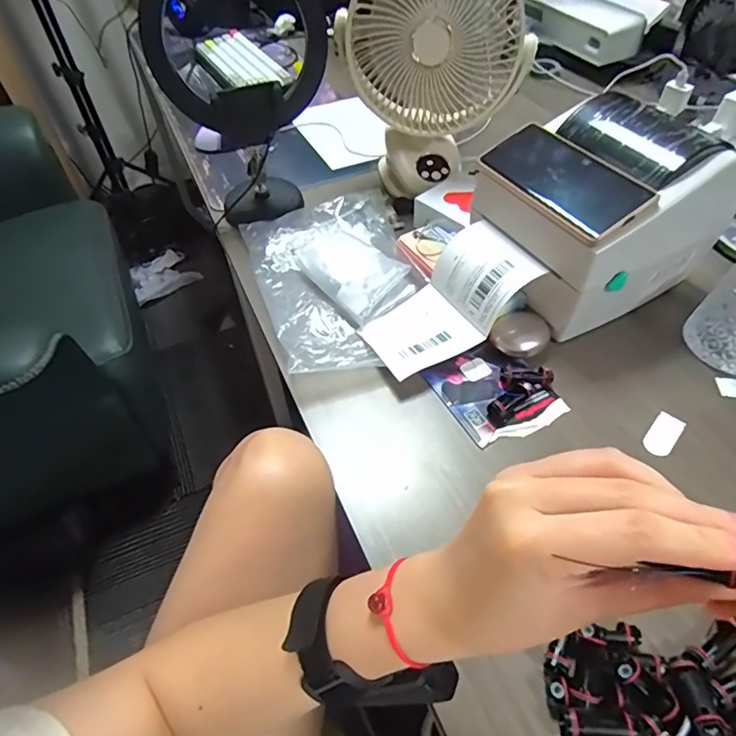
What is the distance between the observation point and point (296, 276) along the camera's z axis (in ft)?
2.025

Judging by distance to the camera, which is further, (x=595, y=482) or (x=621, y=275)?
(x=621, y=275)

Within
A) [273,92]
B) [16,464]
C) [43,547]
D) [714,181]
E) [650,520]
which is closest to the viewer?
[650,520]

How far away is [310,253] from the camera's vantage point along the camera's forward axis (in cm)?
61.0

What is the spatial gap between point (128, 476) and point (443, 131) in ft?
3.113

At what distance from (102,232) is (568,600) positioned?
4.562ft

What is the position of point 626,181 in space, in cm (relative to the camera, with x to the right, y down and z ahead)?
(23.1, -16.6, 45.5)

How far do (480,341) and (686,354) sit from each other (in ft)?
0.718

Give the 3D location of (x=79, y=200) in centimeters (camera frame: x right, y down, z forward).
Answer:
(-78.8, -45.8, 138.7)

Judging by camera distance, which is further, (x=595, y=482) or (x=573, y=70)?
(x=573, y=70)

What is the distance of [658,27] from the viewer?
39.69 inches

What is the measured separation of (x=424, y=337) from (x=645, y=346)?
23.5 centimetres

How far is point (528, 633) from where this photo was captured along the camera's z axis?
0.213m

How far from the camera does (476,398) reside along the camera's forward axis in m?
0.495

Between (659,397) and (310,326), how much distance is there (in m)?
0.361

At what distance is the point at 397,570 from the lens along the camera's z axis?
266 mm

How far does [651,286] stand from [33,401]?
96.2 cm

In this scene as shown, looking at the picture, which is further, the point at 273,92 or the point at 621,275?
the point at 273,92

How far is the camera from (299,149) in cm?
82.4

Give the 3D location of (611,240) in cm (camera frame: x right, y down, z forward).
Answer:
(20.9, -10.9, 43.6)

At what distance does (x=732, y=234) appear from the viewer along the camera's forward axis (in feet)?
2.094

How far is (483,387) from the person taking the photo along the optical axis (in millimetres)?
503

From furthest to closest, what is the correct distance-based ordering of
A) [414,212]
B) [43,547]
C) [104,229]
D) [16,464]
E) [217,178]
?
1. [104,229]
2. [43,547]
3. [16,464]
4. [217,178]
5. [414,212]
